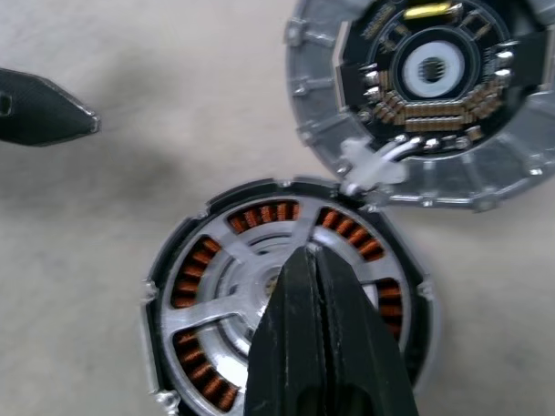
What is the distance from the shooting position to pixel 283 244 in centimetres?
11.3

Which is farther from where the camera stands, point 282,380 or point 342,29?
point 342,29

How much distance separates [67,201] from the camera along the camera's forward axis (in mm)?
155

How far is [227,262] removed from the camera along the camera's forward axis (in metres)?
0.113

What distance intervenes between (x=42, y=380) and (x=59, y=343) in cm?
1.2

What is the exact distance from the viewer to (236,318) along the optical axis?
0.348ft

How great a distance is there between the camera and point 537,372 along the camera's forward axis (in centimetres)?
10.6

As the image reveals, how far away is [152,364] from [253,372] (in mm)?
60

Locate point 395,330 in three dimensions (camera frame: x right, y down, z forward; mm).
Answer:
(34, 35, 103)

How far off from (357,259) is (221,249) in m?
0.042

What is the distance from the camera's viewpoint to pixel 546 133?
0.099 m

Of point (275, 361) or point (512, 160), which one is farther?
point (512, 160)

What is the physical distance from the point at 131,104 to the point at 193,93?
0.032 meters

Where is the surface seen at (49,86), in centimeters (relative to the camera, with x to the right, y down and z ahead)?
(-7.4, -3.9, 11.3)

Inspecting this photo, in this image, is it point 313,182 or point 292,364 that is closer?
point 292,364

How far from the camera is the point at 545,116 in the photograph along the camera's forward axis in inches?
3.91

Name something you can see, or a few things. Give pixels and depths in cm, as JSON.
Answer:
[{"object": "spoked rotor", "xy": [258, 288], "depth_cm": 10.6}, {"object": "lid", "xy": [422, 89], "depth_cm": 10.8}, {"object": "motor housing", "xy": [163, 370], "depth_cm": 10.5}]

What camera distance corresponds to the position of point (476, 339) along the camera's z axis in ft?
0.357
